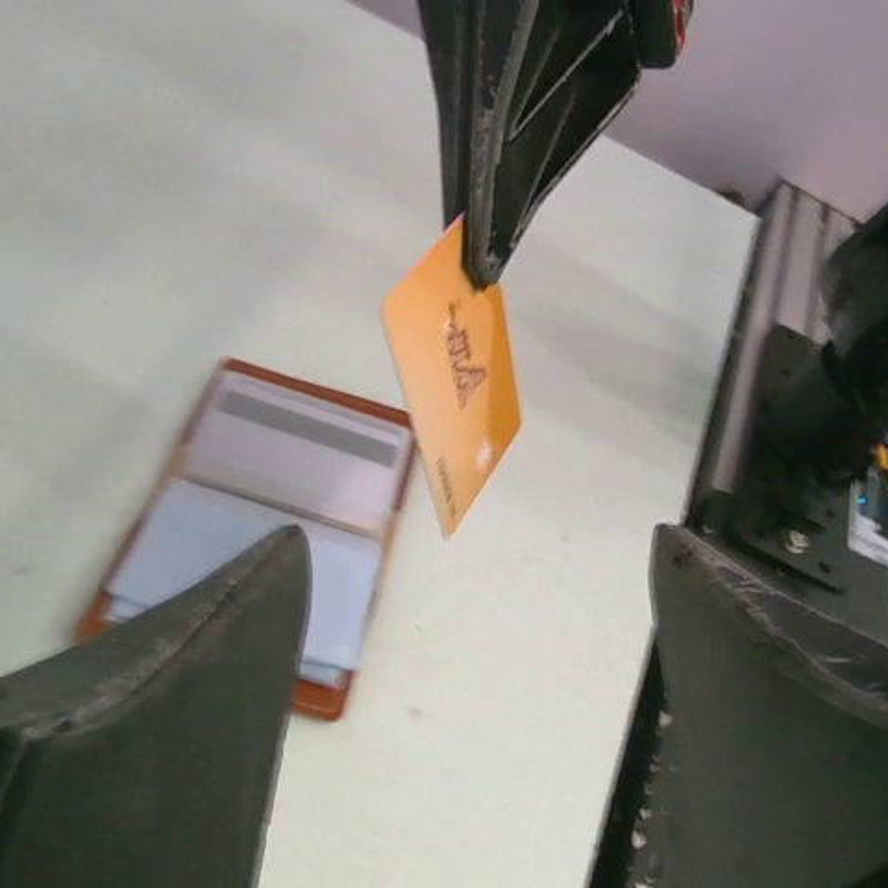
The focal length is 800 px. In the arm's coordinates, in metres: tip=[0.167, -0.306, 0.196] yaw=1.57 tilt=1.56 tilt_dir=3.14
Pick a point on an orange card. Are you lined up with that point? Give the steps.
Orange card: pixel (446, 333)
Going straight down, the gripper lands at: (329, 806)
Gap right in the picture ≈ -0.004 m
Gap up in the picture ≈ 0.073 m
Picture right, in the arm's axes = (cos(yaw), sin(yaw)) = (cos(1.57), sin(1.57)) = (0.001, 1.000)
Picture up, in the arm's axes = (-sin(yaw), cos(yaw)) = (-1.000, 0.001)
Move = gap right × picture right + gap up × picture up = -0.004 × (0.001, 1.000) + 0.073 × (-1.000, 0.001) = (-0.073, -0.004) m
Goal = tip + move = (0.167, -0.306) + (-0.073, -0.004) = (0.094, -0.310) m
Distance to move = √((-0.073)² + (-0.004)²) = 0.073 m
Lined up (within 0.02 m)? 0.073 ≥ 0.02, so no
